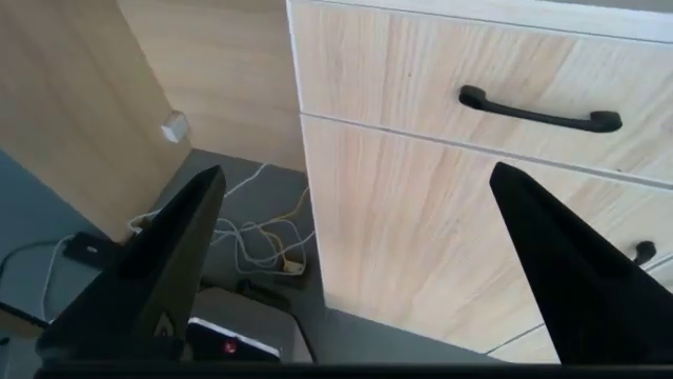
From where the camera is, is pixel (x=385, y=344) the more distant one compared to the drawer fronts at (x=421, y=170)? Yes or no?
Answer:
Yes.
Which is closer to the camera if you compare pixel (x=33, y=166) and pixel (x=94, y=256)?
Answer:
Pixel (x=33, y=166).
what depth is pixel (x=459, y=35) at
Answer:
26.9 cm.
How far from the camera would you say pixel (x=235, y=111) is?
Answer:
122.7 cm.
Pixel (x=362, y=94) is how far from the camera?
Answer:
34.7 cm.
